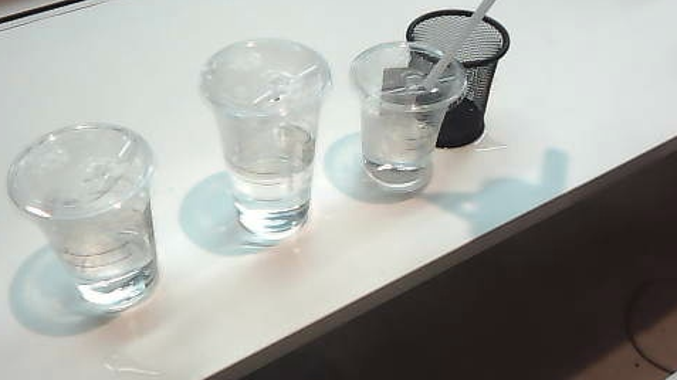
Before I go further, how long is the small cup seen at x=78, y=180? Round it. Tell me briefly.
The real-world length of the small cup seen at x=78, y=180 comes to approximately 14 cm.
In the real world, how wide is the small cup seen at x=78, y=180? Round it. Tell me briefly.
The breadth of the small cup seen at x=78, y=180 is about 8 cm.
